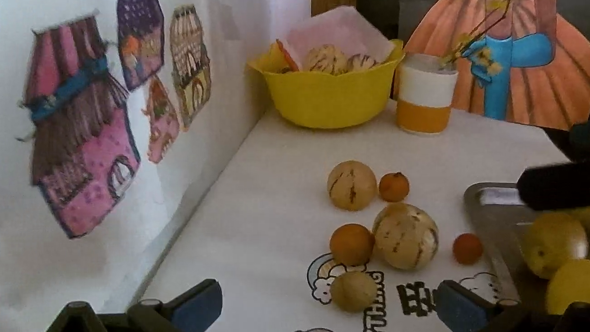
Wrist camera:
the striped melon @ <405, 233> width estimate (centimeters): 4
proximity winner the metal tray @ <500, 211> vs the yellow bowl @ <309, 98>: metal tray
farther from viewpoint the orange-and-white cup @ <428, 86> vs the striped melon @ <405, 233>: orange-and-white cup
